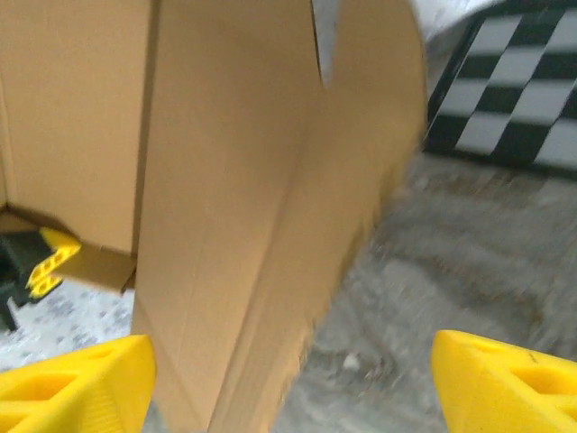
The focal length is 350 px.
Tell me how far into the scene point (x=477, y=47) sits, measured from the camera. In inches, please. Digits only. 16.1
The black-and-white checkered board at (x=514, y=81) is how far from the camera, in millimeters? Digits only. 365
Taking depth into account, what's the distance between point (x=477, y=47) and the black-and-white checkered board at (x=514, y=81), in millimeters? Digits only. 74
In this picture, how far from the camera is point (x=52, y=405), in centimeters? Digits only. 6.0
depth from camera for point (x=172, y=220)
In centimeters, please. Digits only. 26.0
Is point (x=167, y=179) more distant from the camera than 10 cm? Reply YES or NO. YES
